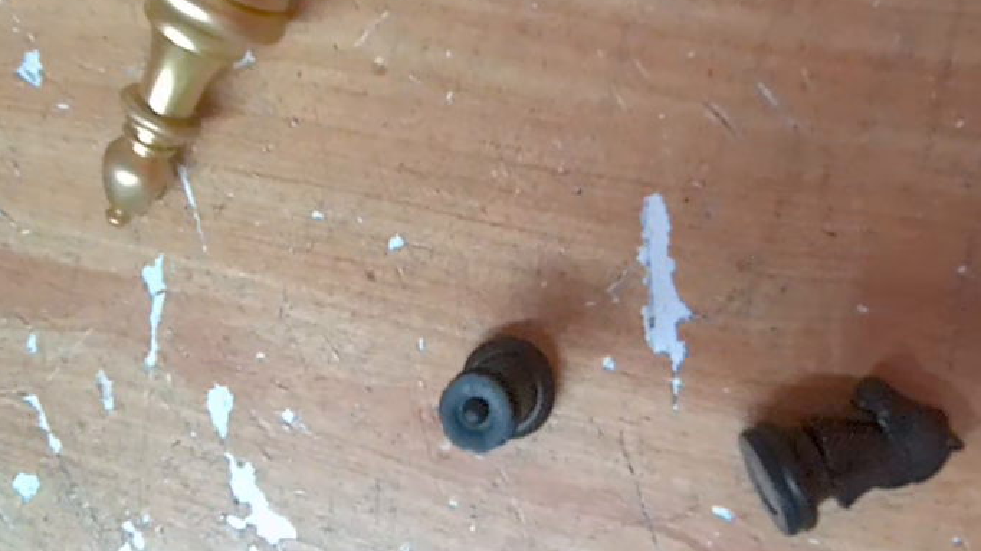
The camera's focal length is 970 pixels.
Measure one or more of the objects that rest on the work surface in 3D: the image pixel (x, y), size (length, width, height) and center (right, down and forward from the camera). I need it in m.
- black chess piece: [505, 392]; [0.015, 0.012, 0.028]; [0.002, 0.018, 0.168] m
- black chess piece: [891, 440]; [0.030, 0.016, 0.015]; [0.058, 0.026, 0.162] m

